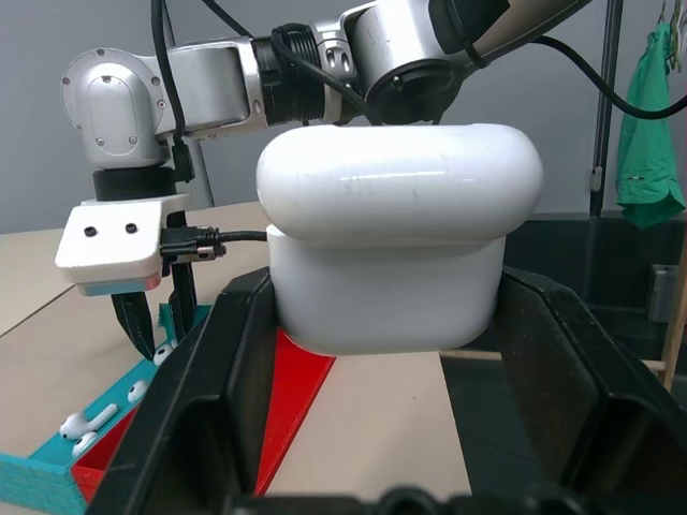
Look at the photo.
<question>Quick one: depth of the point at (106, 189)? In millimeters, please. Answer in JSON.</question>
<answer>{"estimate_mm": 261}</answer>
<question>Tell me the distance between the point at (106, 189) and the point at (179, 363). In millimeters, please. Answer in JSON.</question>
<answer>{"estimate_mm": 240}</answer>
<question>depth from camera for the point at (232, 123)
In millimeters, please. Answer in JSON.</question>
<answer>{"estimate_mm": 286}</answer>
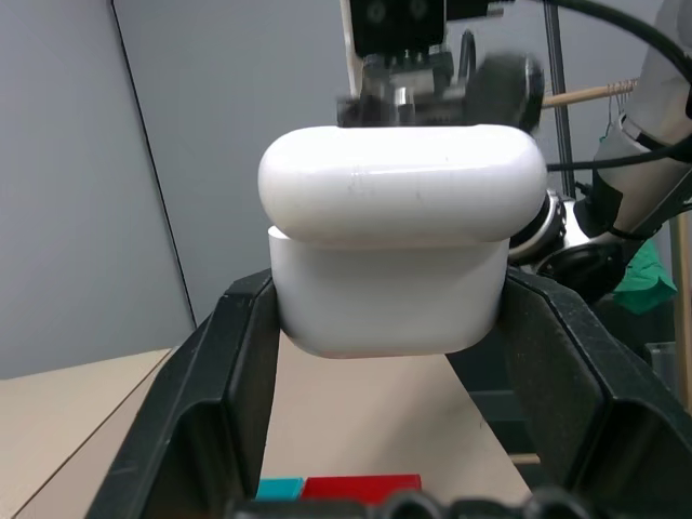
<question>Quick one: depth of the point at (640, 289)? In millimeters, please. Answer in JSON.</question>
<answer>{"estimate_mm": 857}</answer>
<question>Tell me the distance between the point at (547, 228) and the point at (573, 455). In millimeters, please. Answer in JSON.</question>
<answer>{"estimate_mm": 279}</answer>
<question>depth from camera for the point at (573, 455)
In millimeters, please. Answer in JSON.</question>
<answer>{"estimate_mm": 64}</answer>
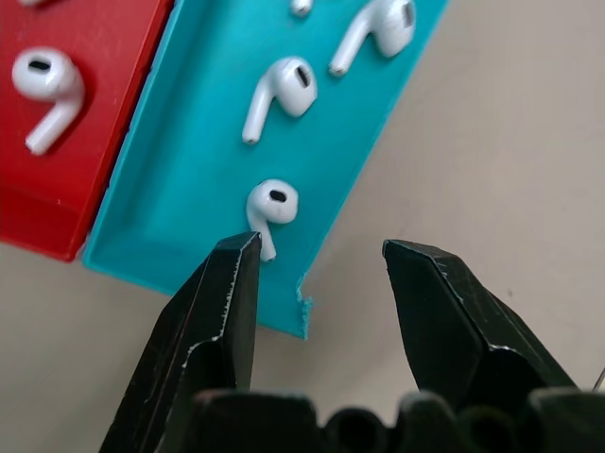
<question>Quick one: depth of the point at (190, 246)? In millimeters, please. Answer in JSON.</question>
<answer>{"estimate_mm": 132}</answer>
<question>Tell me the distance between the point at (109, 204) and the point at (354, 180). In millimeters, please. Answer in JSON.</question>
<answer>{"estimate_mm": 80}</answer>
<question>depth from camera for the point at (418, 362)
In millimeters, please. Answer in JSON.</question>
<answer>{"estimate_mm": 82}</answer>
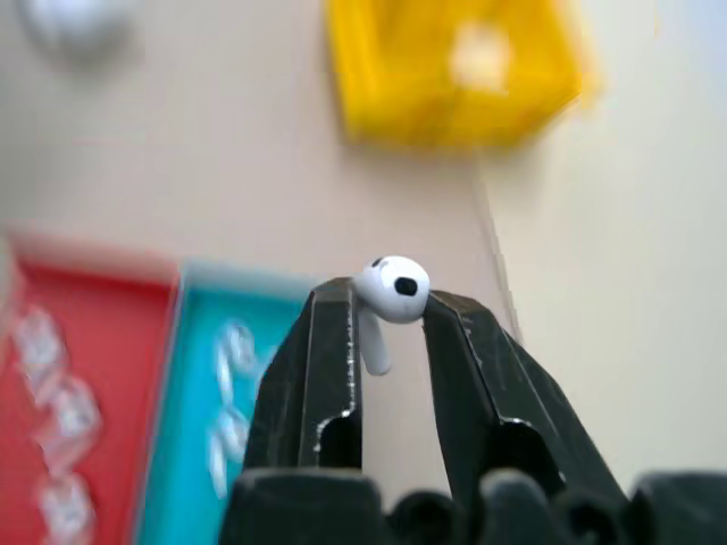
<question>Quick one: depth of the point at (311, 371)? In millimeters, please. Answer in JSON.</question>
<answer>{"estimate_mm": 64}</answer>
<question>Tell me the distance between the point at (131, 377) and the point at (16, 326). In millimeters, please. Answer in JSON.</question>
<answer>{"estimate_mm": 54}</answer>
<question>depth from camera for the point at (308, 383)
In millimeters, please. Answer in JSON.</question>
<answer>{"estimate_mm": 62}</answer>
